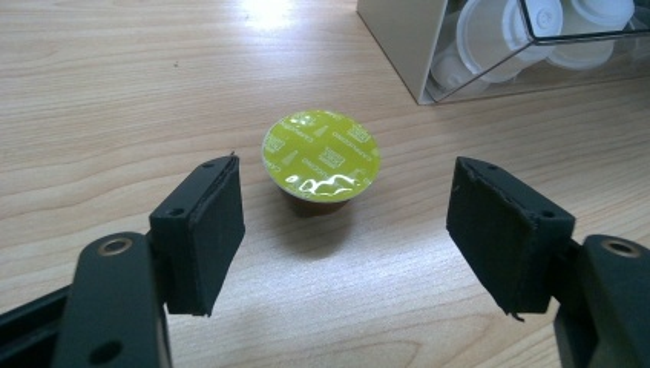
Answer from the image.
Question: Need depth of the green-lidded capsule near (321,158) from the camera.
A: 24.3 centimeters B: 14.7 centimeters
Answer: B

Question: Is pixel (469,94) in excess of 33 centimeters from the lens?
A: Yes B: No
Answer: B

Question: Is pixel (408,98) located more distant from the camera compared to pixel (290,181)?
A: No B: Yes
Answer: B

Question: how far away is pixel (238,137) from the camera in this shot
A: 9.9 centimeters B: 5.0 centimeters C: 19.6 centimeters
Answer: C

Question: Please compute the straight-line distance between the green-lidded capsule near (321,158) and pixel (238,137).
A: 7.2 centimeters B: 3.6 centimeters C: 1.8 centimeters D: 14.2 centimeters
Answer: A

